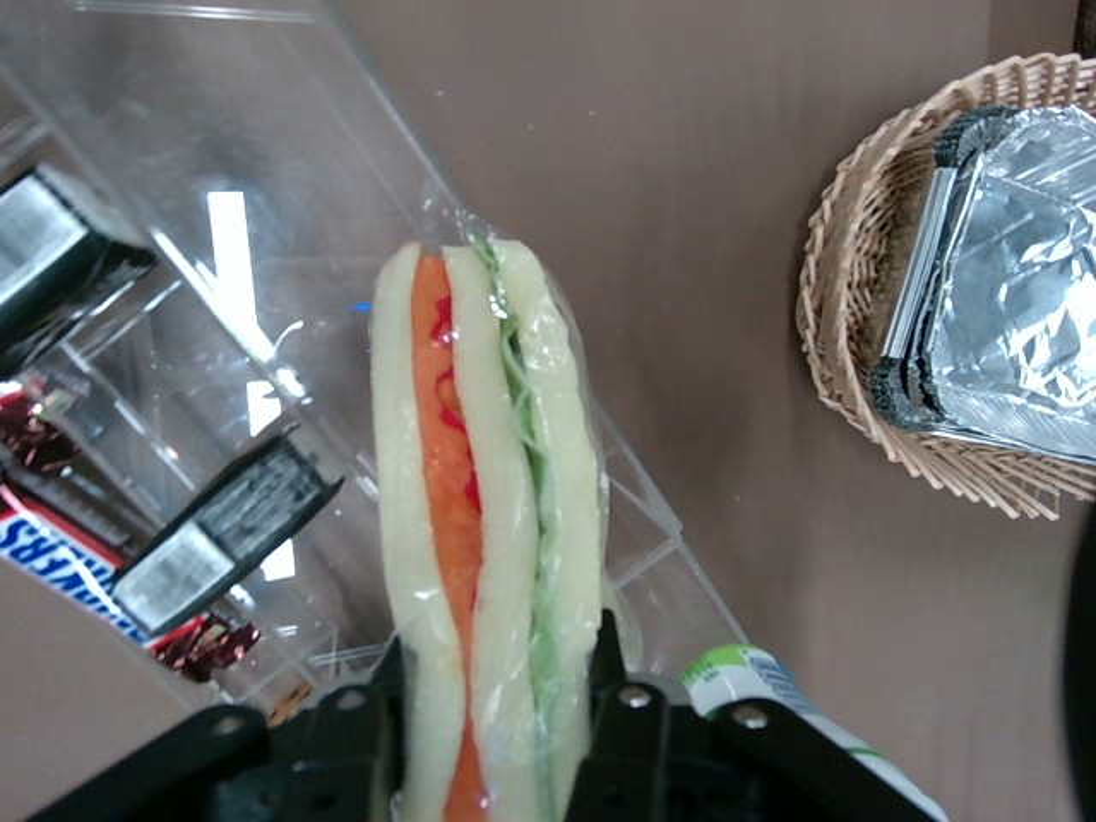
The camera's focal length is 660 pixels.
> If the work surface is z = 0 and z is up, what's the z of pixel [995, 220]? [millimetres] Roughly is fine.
62
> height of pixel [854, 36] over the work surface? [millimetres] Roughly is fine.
0
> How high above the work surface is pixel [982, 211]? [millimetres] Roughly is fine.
65
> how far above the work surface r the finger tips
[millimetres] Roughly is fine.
214
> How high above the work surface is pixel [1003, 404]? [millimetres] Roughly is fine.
68
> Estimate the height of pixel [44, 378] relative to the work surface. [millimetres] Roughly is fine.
43
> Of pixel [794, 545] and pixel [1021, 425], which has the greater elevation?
pixel [1021, 425]
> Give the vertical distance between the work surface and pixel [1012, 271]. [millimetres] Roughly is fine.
56
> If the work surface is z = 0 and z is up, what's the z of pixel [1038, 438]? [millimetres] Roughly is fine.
70
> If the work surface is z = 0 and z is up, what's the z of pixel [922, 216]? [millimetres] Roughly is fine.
64
